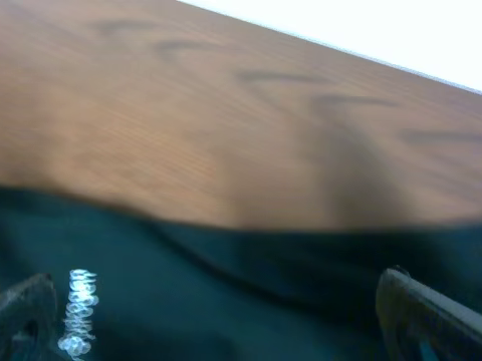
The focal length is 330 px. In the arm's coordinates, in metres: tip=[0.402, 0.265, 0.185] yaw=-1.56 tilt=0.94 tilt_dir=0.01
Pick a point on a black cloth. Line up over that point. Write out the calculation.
Black cloth: pixel (214, 294)
Going straight down, the gripper lands at: (213, 338)
Gap right in the picture ≈ 0.000 m
Gap up in the picture ≈ 0.034 m
Picture right, in the arm's axes = (cos(yaw), sin(yaw)) = (cos(-1.56), sin(-1.56)) = (0.011, -1.000)
Picture up, in the arm's axes = (-sin(yaw), cos(yaw)) = (1.000, 0.011)
Move = gap right × picture right + gap up × picture up = 0.000 × (0.011, -1.000) + 0.034 × (1.000, 0.011) = (0.034, 0.000) m
Goal = tip + move = (0.402, 0.265) + (0.034, 0.000) = (0.436, 0.265) m
Length of the move = √(0.034² + 0.000²) = 0.034 m
Lined up before moving (within 0.02 m)? 0.034 ≥ 0.02, so no
